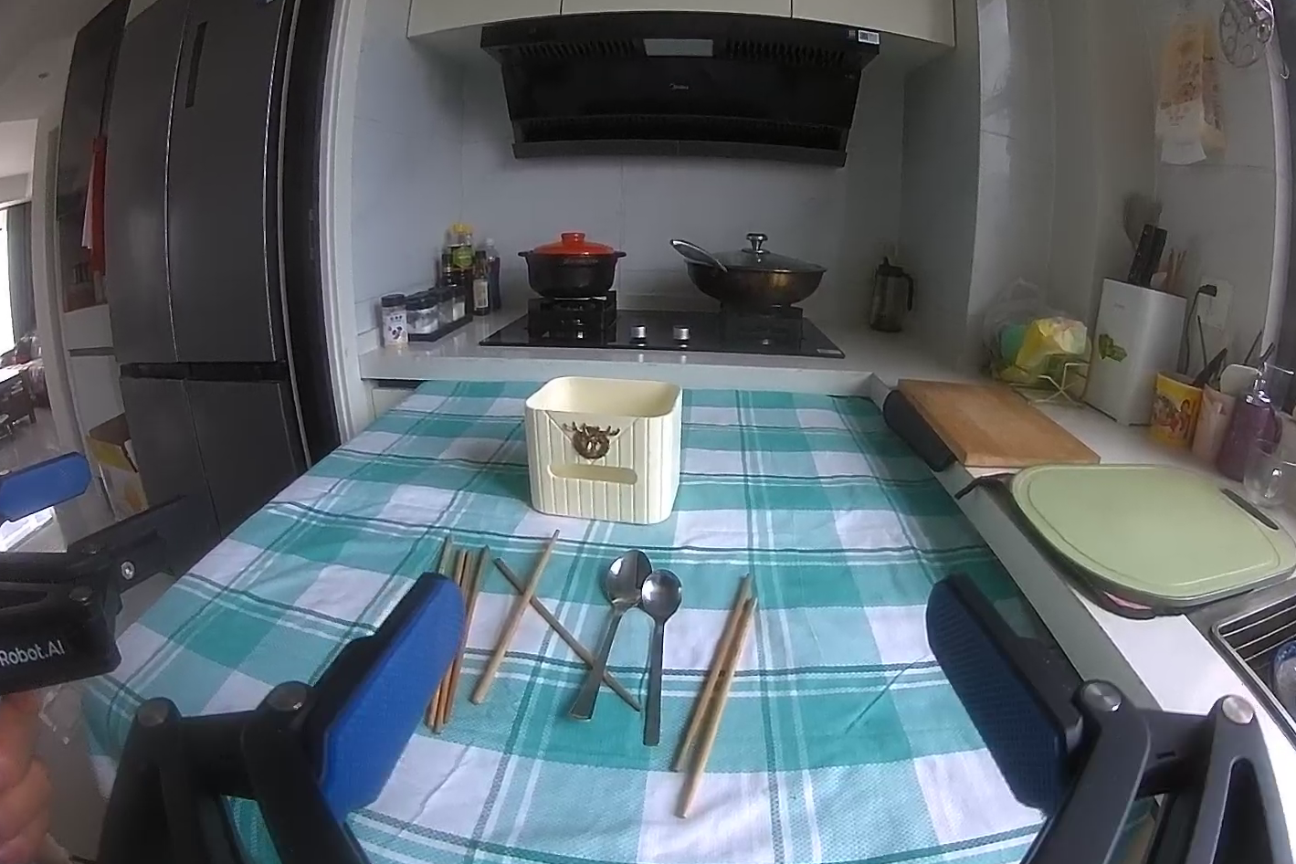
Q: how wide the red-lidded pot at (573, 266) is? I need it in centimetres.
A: approximately 20.6 centimetres
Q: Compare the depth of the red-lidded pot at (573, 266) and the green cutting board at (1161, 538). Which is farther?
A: the red-lidded pot
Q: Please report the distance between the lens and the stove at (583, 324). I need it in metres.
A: approximately 1.242 metres
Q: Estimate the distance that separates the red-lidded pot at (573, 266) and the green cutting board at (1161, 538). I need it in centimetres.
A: approximately 117.9 centimetres
